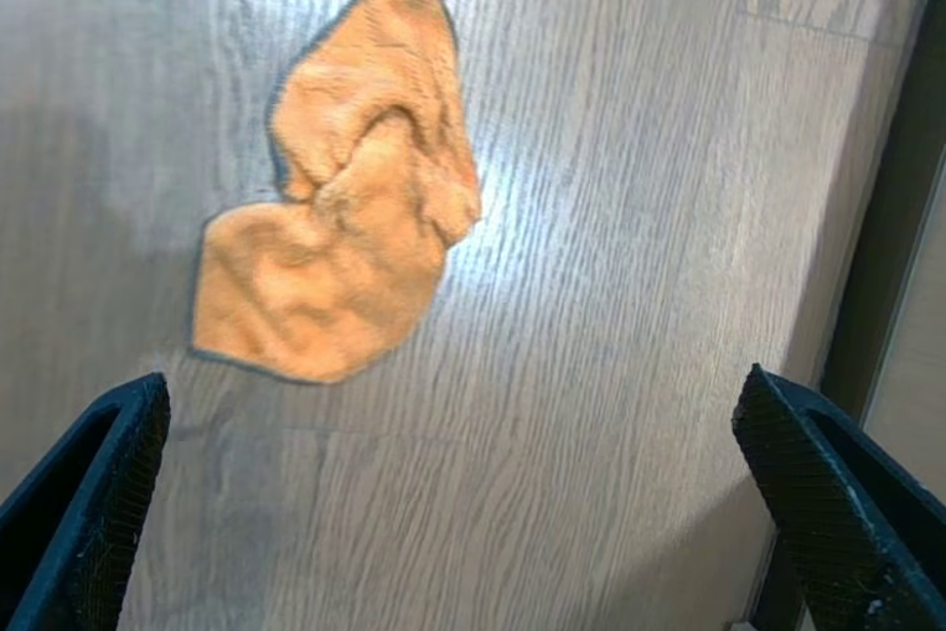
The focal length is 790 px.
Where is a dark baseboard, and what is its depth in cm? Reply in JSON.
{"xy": [888, 233], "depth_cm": 52.5}
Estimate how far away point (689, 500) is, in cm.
59.3
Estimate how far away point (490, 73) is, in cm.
49.6
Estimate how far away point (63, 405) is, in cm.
50.1
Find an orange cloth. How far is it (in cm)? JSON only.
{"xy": [342, 233], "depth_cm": 48.1}
